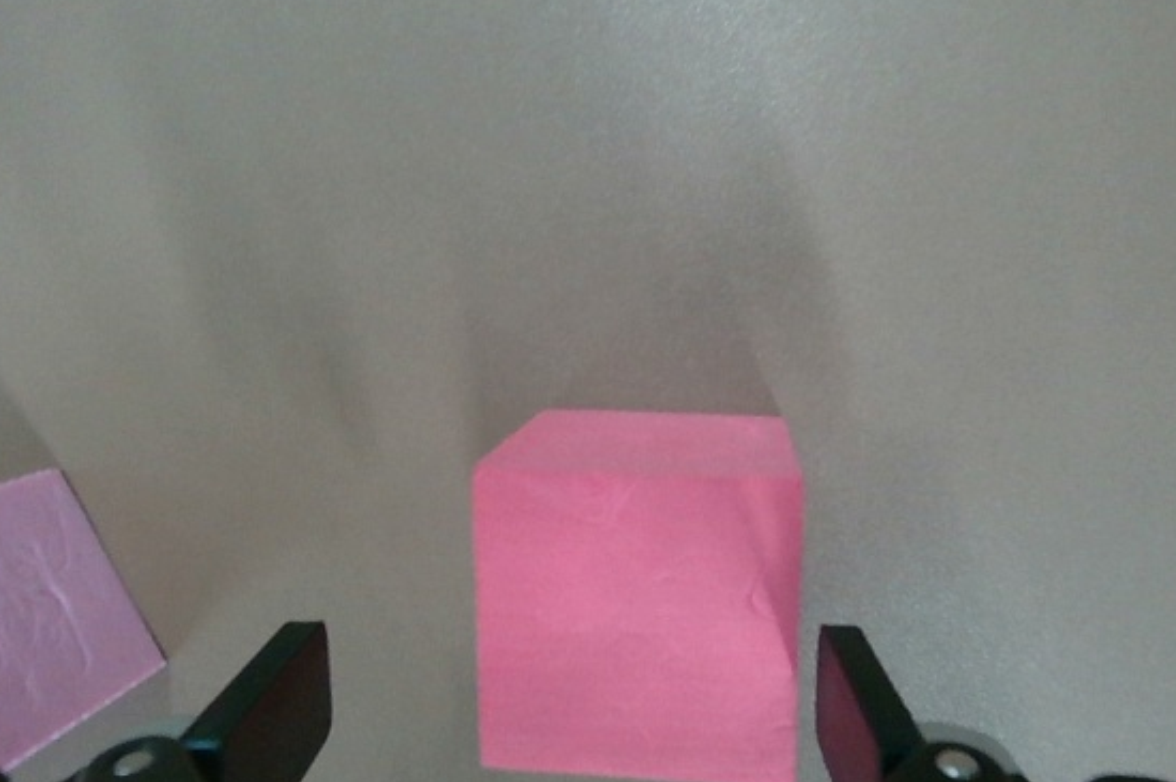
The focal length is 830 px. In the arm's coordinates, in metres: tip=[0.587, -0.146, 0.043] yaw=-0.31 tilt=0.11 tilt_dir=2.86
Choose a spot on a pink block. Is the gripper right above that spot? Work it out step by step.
Pink block: pixel (640, 537)
Where the gripper would land: (572, 672)
Gap right in the image: about 0.016 m
Gap up in the image: about 0.032 m
Image right, in the arm's axes = (cos(yaw), sin(yaw)) = (cos(-0.31), sin(-0.31)) = (0.952, -0.305)
Image up, in the arm's axes = (-sin(yaw), cos(yaw)) = (0.305, 0.952)
Move = gap right * image right + gap up * image up = 0.016 * (0.952, -0.305) + 0.032 * (0.305, 0.952) = (0.025, 0.026) m
New position = tip + move = (0.587, -0.146) + (0.025, 0.026) = (0.612, -0.120) m
Distance to move = sqrt(0.025^2 + 0.026^2) = 0.036 m
Lined up (within 0.02 m)? 0.036 >= 0.02, so no
